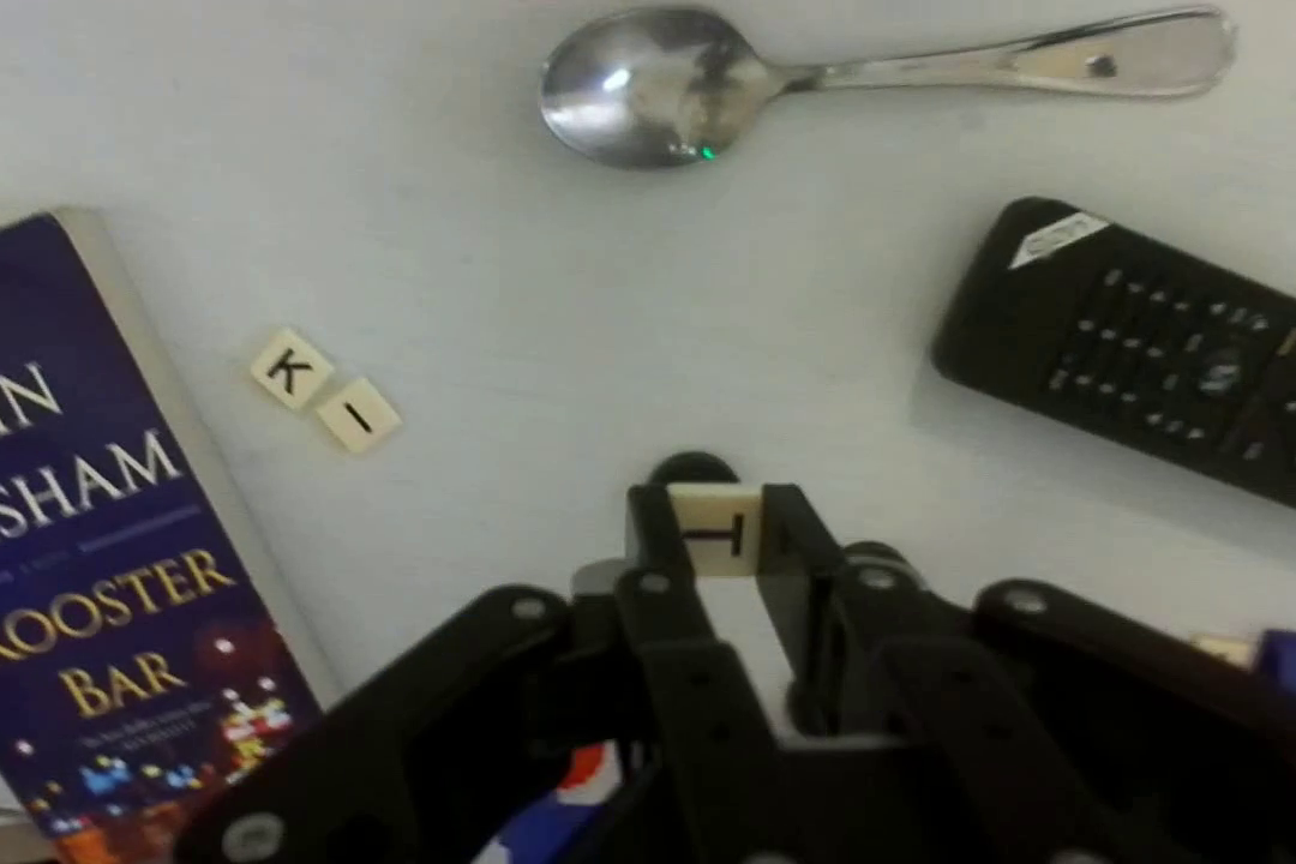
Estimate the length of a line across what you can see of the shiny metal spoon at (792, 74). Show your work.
True span: about 19.0 cm
Endpoints: (541, 99), (1230, 33)
Apparent span = sqrt((1230 - 541)^2 + (99 - 33)^2) = 692 px
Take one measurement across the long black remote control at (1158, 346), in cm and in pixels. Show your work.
True span: about 5.4 cm
Endpoints: (1122, 444), (1192, 256)
Apparent span = sqrt((1192 - 1122)^2 + (444 - 256)^2) = 201 px
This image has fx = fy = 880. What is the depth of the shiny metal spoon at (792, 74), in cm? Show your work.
Distance from the camera = focal length * true span / apparent span = 880 * 19.0 / 692 = 24.2 cm
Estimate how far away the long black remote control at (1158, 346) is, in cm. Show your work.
Distance from the camera = focal length * true span / apparent span = 880 * 5.4 / 201 = 23.6 cm
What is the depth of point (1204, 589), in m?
0.296
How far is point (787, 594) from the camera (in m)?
0.151
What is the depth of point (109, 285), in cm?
23.6
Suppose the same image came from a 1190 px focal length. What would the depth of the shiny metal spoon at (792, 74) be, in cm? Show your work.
Distance from the camera = focal length * true span / apparent span = 1190 * 19.0 / 692 = 32.7 cm
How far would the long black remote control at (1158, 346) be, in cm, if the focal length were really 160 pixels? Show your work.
Distance from the camera = focal length * true span / apparent span = 160 * 5.4 / 201 = 4.3 cm
